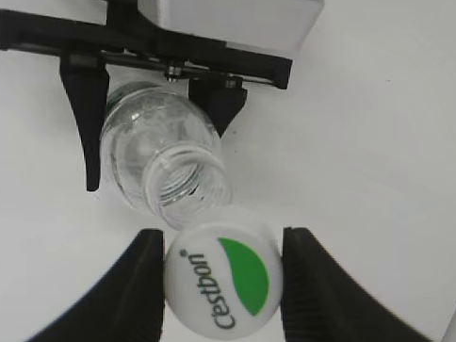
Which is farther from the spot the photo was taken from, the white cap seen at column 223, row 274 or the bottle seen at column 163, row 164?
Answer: Looking at the white cap seen at column 223, row 274 and the bottle seen at column 163, row 164, the one further back is the bottle.
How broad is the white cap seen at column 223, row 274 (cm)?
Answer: The real-world width of the white cap seen at column 223, row 274 is close to 2.8 cm.
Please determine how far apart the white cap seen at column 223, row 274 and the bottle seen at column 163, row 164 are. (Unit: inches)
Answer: The vector from the white cap seen at column 223, row 274 to the bottle seen at column 163, row 164 has a length of 3.1 in.
